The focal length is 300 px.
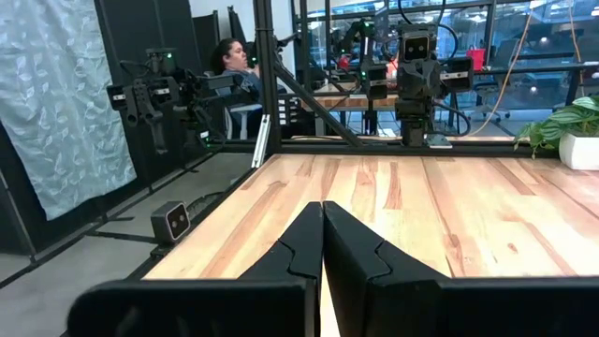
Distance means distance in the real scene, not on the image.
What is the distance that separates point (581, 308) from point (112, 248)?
2316 mm

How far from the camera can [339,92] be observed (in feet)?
6.287

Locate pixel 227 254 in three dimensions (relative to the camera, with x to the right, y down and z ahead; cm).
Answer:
(-9.4, 11.9, 41.0)

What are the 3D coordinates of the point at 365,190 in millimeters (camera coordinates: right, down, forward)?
(126, 47, 570)

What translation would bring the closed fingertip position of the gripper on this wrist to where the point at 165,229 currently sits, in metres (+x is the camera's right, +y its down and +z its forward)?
(-0.193, 0.070, 0.308)

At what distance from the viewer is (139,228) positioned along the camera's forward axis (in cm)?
217.3

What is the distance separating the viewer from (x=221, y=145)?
893 mm

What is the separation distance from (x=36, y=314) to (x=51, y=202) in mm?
756

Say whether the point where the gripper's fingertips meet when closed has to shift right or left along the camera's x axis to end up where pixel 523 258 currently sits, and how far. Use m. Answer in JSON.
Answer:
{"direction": "right", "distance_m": 0.260}

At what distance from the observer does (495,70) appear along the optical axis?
383.9cm

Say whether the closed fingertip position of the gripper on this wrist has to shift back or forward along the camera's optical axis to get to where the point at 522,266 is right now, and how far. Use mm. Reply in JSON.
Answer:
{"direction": "forward", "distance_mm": 240}

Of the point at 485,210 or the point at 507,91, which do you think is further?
the point at 507,91

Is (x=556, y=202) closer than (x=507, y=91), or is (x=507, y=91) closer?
(x=556, y=202)

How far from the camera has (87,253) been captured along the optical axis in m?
1.907

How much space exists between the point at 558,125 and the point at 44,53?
8.352 ft

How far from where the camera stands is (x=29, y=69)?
71.18 inches

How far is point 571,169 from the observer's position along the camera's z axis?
1.959 ft

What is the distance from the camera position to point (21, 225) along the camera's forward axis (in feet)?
5.864

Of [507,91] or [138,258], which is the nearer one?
[138,258]

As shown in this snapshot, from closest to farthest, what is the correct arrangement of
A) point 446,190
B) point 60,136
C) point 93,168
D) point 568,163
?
point 446,190 → point 568,163 → point 60,136 → point 93,168

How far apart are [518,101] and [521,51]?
648 mm

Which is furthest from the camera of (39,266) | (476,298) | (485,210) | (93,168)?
(93,168)

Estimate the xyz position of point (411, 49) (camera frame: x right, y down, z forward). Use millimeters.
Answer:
(217, -223, 581)

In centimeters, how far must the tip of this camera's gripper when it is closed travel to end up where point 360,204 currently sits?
42.7

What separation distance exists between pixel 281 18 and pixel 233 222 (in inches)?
176.55

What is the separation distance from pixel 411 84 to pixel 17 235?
2327 millimetres

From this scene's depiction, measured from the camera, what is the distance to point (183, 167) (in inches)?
130.52
